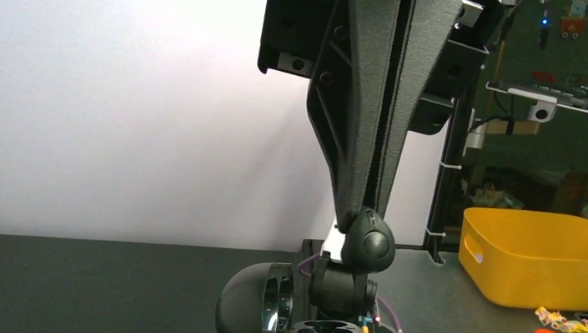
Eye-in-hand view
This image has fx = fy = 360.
The camera is separated from the spot at [184, 22] by sixty-eight centimetres.
Checking the spot at [123, 310] against the spot at [92, 183], the farther from the camera turns out to be the spot at [92, 183].
From the viewpoint of this photo, the spot at [510, 298] is sixty-one centimetres away.
Checking the spot at [215, 266] against the spot at [64, 313], the farther from the camera turns out to be the spot at [215, 266].
Relative to the camera, the spot at [227, 81] sits at a depth of seventy-one centimetres.
